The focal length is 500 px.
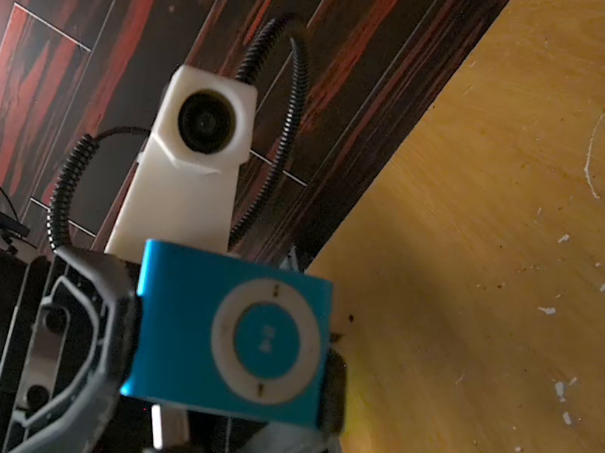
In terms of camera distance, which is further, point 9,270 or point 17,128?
point 17,128

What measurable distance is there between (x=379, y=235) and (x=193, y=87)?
1.347 feet

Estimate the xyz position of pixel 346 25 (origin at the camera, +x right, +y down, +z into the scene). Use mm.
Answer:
(45, -229, 648)

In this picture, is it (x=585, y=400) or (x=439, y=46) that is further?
(x=439, y=46)

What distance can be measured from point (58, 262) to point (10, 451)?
0.163 ft

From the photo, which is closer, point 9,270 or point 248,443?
point 248,443

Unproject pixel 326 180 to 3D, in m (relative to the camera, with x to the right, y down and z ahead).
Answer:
(0.024, -0.060, 0.725)

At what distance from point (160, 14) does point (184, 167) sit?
20.06 inches

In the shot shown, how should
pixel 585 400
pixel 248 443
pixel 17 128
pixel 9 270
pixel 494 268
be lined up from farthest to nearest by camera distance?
pixel 17 128, pixel 494 268, pixel 585 400, pixel 9 270, pixel 248 443

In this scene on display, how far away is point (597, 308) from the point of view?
31.6 centimetres

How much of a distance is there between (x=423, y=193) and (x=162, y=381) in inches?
18.21

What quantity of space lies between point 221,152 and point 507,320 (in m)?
0.25

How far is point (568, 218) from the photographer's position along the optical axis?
36.6 cm

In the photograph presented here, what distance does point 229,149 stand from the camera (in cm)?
17.2

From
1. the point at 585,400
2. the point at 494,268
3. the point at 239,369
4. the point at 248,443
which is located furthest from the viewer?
the point at 494,268

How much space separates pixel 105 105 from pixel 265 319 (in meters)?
0.62

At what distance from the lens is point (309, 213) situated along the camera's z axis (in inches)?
29.14

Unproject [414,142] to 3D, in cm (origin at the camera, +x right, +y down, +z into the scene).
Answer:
(11.1, -8.5, 59.6)

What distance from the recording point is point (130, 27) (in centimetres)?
60.3

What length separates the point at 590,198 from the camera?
359mm

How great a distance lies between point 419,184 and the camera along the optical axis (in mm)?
541

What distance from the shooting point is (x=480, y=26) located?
671mm

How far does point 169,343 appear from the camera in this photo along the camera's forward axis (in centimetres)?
8.7
